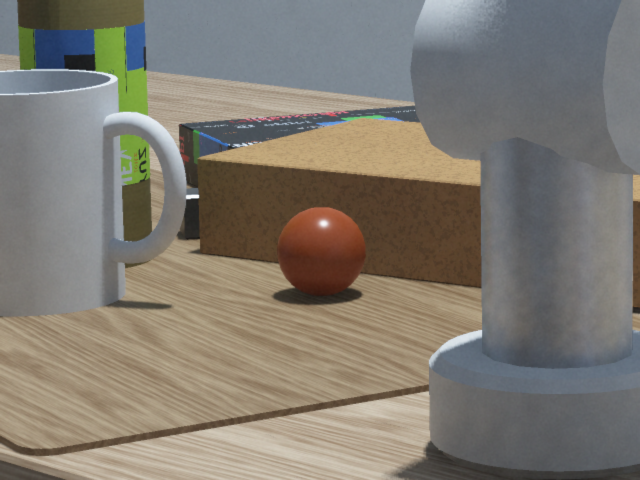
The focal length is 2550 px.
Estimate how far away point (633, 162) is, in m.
0.85
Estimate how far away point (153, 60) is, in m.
4.59
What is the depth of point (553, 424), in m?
0.86
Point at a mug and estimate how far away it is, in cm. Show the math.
Pixel: (72, 191)
Edge pixels: (93, 71), (93, 308)
Size in pixels = 308 − 71 = 237 px
Real size ≈ 11.3 cm
Distance from the camera = focal length × real size / size in pixels = 2550 × 11.3 / 237 = 121.6 cm
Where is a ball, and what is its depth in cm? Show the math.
Pixel: (321, 251)
Edge pixels: (277, 251), (365, 251)
Size in pixels = 365 − 277 = 88 px
Real size ≈ 3.9 cm
Distance from the camera = focal length × real size / size in pixels = 2550 × 3.9 / 88 = 113.0 cm
